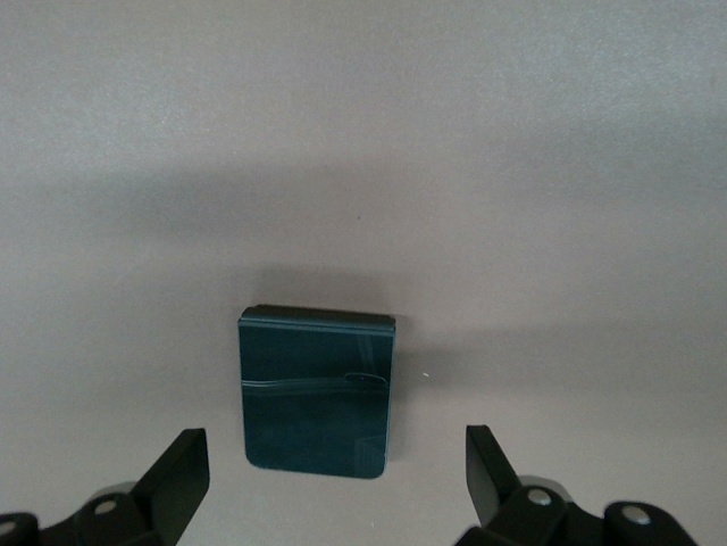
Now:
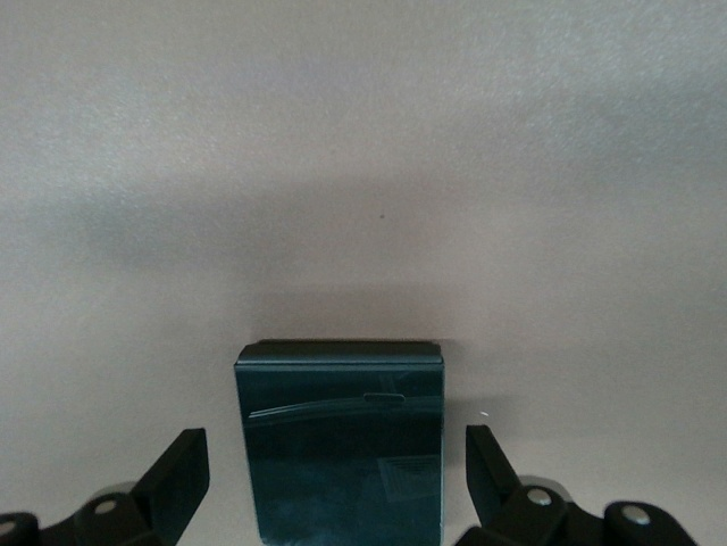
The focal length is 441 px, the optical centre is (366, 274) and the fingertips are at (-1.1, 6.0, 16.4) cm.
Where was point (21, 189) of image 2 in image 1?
[76, 167]
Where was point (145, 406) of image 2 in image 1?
[163, 350]
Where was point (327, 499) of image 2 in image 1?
[300, 429]
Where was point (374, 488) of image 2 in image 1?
[336, 423]
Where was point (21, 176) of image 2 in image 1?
[75, 156]
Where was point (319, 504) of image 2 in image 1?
[294, 433]
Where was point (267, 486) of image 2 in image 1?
[255, 416]
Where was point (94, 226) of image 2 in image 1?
[135, 202]
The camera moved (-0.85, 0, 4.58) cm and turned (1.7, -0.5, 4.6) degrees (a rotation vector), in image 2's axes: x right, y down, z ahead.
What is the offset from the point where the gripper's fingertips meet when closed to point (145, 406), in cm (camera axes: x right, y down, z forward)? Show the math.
In image 1: (163, 350)
Lens distortion: small
With the camera's turn undone = (163, 350) rotated by (-1.7, 0.5, -4.6) degrees = (174, 379)
Shift in x = 174 - 145 = 29 px
Pixels from centre = 174 - 366 = -192 px
Depth = (focal length × move right - pixels from centre × move ahead) / shift = (441 × (-0.85) - (-192) × 4.58) / 29 = (-374.85 - (-879.36)) / 29 = 504.51 / 29 = 17.4 cm
Right of the camera = (x - centre x) × depth / focal length = (145 - 366) × 17.4 / 441 = -8.7 cm
Down from the camera = (y - centre y) × depth / focal length = (406 - 274) × 17.4 / 441 = 5.2 cm
From the fingertips = (right, down, depth) - fingertips = (-8.7, 5.2, 17.4) - (-1.1, 6.0, 16.4) = (-7.6, -0.8, 1.0) cm
Between the fingers? no
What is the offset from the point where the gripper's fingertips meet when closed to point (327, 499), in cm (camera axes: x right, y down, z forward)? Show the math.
In image 1: (300, 429)
Lens distortion: small
With the camera's turn undone = (300, 429) rotated by (-1.7, 0.5, -4.6) degrees = (317, 448)
Shift in y = 448 - 499 = -51 px
Pixels from centre = 448 - 274 = 174 px
Depth = (focal length × move down - pixels from centre × move ahead) / shift = (441 × 0 - 174 × 4.58) / (-51) = (0 - 796.92) / (-51) = -796.92 / (-51) = 15.6 cm
Right of the camera = (x - centre x) × depth / focal length = (327 - 366) × 15.6 / 441 = -1.4 cm
Down from the camera = (y - centre y) × depth / focal length = (499 - 274) × 15.6 / 441 = 8.0 cm
From the fingertips = (right, down, depth) - fingertips = (-1.4, 8.0, 15.6) - (-1.1, 6.0, 16.4) = (-0.3, 2.0, -0.8) cm
Between the fingers? no
